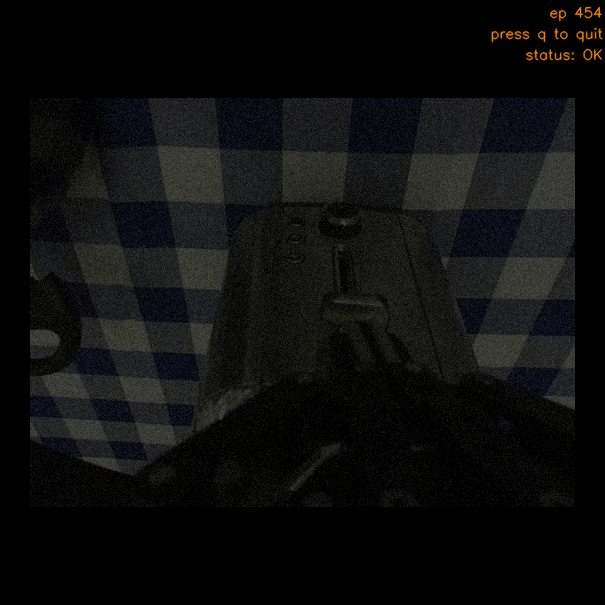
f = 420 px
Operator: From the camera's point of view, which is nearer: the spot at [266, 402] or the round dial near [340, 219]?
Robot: the spot at [266, 402]
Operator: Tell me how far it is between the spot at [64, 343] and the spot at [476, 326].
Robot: 32.1 centimetres
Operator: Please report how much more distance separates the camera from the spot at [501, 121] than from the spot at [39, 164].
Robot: 5.0 centimetres
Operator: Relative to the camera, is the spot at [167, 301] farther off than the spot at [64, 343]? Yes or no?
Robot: yes
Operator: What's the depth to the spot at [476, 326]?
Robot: 36.7 centimetres
